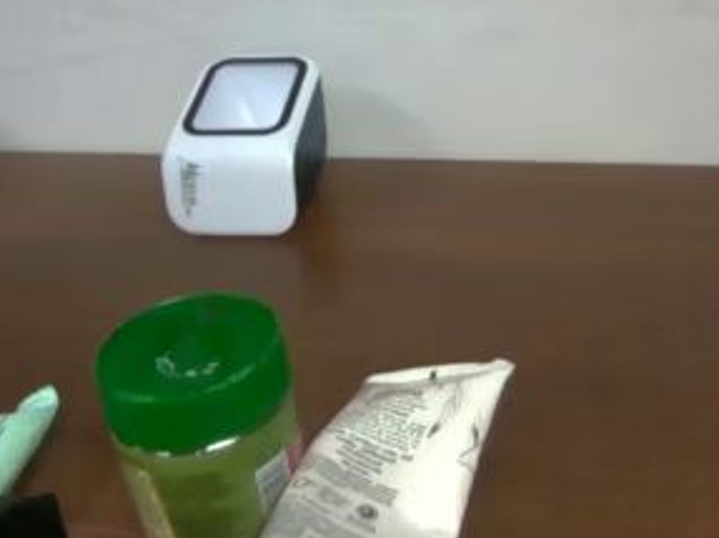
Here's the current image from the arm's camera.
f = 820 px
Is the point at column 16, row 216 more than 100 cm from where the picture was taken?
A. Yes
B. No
B

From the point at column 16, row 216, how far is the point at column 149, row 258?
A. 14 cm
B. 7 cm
A

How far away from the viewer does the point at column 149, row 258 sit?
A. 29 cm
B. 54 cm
B

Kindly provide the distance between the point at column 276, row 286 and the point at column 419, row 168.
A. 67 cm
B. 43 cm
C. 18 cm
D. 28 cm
C

